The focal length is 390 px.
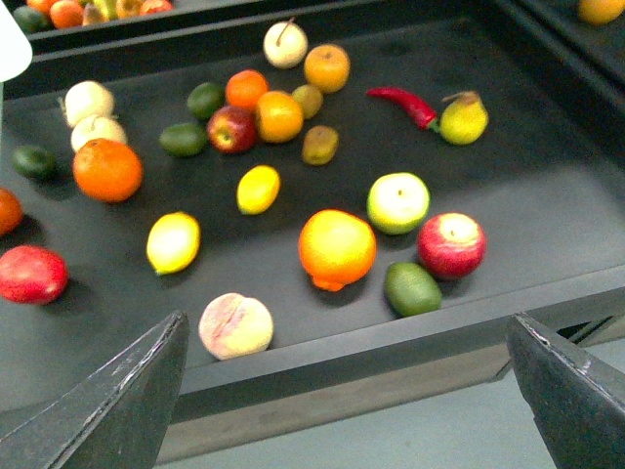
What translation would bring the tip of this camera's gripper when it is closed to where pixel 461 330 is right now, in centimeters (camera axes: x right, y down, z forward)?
(14.8, 7.4, 30.6)

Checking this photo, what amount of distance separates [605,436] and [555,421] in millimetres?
13

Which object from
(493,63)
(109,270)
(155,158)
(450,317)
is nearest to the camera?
(450,317)

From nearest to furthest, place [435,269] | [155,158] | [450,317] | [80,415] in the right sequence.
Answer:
[80,415] < [450,317] < [435,269] < [155,158]

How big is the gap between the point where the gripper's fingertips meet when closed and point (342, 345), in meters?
0.310

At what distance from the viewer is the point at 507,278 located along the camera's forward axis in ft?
1.665

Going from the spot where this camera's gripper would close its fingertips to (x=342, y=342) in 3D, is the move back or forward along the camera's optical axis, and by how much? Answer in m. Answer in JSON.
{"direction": "forward", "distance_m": 0.299}

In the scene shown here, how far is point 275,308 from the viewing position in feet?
1.653

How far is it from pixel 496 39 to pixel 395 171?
0.467 metres

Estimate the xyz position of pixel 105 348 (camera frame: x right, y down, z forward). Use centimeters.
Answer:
(-26.1, 13.8, 48.8)

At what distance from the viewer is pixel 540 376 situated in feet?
0.284

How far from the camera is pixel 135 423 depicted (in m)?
0.075

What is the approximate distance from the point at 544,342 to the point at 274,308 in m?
0.435

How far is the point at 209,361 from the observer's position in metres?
0.470

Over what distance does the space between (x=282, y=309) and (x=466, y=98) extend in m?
0.433

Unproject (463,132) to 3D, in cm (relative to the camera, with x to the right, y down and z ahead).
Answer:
(24.5, -17.3, 62.9)

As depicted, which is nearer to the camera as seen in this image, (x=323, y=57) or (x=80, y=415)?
(x=80, y=415)

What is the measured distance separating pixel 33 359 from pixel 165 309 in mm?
170

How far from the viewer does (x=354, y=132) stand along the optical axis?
0.696 metres

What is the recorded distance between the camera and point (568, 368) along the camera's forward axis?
78 mm

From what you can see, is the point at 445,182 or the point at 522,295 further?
the point at 445,182

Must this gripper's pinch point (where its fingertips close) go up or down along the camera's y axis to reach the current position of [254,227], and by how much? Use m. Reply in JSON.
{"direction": "up", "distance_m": 0.040}

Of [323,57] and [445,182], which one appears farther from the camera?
[323,57]

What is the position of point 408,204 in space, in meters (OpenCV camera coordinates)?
(0.128, -0.046, 0.515)

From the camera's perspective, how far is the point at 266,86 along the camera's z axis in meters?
0.716

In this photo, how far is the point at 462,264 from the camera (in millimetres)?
463

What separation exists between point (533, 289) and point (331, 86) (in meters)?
0.522
